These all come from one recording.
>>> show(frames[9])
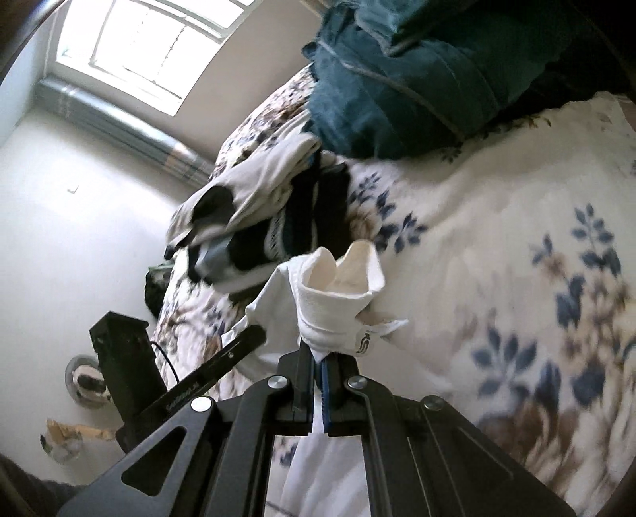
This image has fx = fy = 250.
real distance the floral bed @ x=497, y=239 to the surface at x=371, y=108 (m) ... 0.238
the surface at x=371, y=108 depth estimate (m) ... 0.285
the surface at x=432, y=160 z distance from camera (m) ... 0.304
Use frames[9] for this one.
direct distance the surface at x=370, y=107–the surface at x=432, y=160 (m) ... 0.117
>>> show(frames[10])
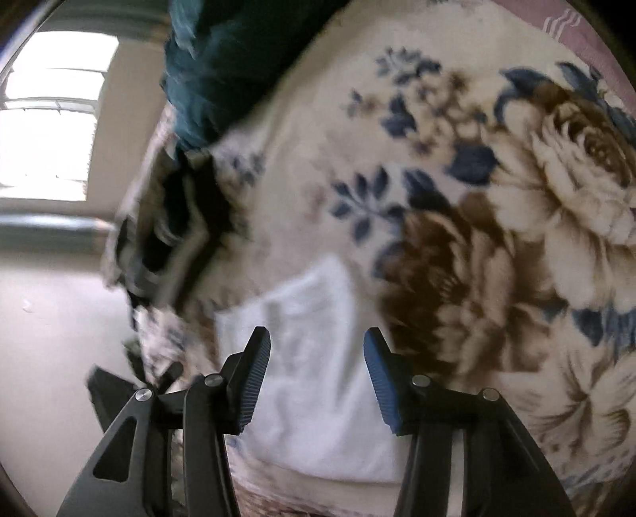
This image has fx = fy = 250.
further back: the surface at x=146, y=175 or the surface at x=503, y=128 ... surface at x=146, y=175
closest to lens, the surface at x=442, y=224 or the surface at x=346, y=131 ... surface at x=442, y=224
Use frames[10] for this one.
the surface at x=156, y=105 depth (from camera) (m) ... 1.055
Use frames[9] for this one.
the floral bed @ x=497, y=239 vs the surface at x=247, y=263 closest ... floral bed @ x=497, y=239
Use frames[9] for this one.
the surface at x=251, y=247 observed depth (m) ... 0.349
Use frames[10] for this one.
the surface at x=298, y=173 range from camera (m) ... 0.282
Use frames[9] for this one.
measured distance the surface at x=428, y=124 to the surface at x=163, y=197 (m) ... 2.408
